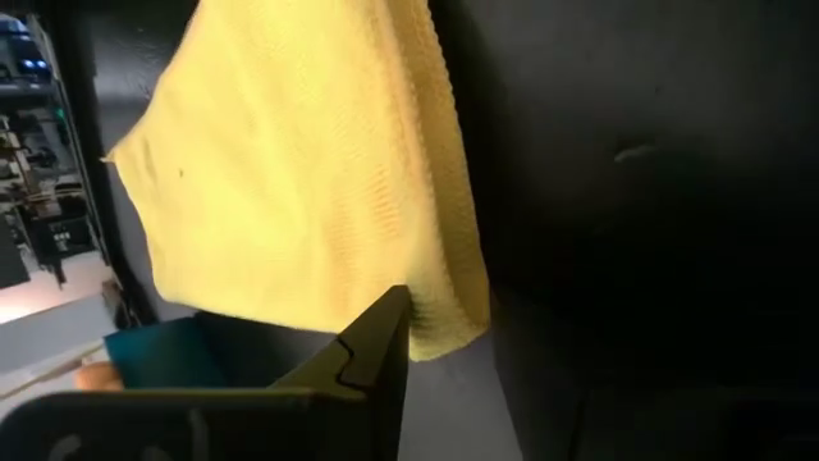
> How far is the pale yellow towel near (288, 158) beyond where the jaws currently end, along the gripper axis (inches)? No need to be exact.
2
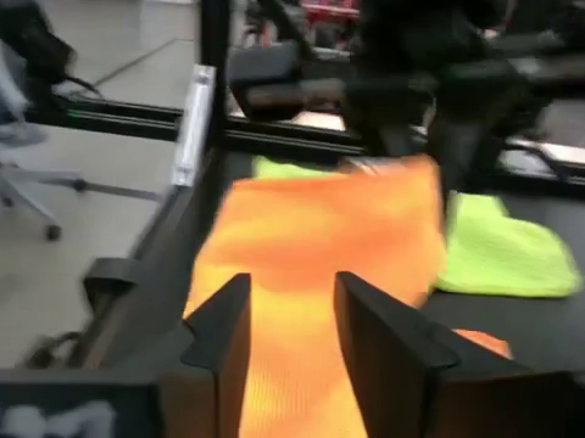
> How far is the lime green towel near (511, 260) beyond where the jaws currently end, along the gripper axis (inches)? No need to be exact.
9
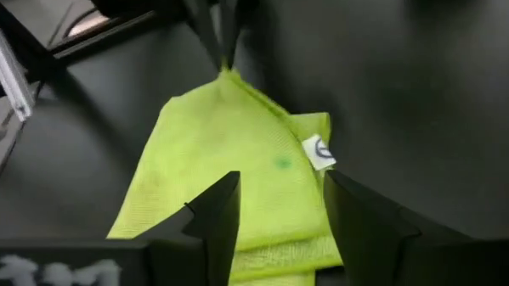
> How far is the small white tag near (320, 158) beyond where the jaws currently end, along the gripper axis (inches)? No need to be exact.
3
